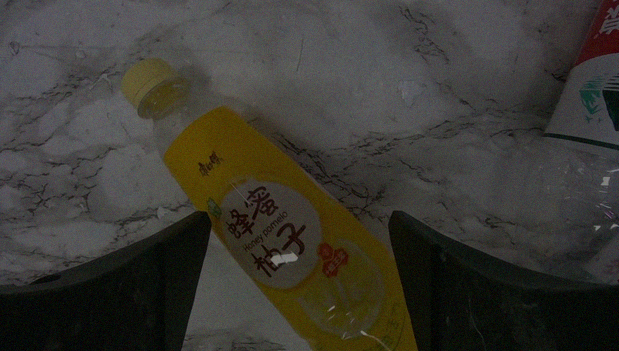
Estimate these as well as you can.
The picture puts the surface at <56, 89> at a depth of 198 mm.
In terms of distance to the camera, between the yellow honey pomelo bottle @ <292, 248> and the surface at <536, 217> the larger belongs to the surface at <536, 217>.
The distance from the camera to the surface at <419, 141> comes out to 194 mm.
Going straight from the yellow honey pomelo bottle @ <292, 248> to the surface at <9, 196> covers 214 mm.
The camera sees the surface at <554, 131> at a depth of 159 mm.
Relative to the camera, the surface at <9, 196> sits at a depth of 215 mm.
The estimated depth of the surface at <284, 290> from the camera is 142 mm.
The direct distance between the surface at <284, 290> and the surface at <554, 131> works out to 155 mm.
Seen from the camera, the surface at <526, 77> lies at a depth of 183 mm.
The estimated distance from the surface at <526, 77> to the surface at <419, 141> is 71 mm.
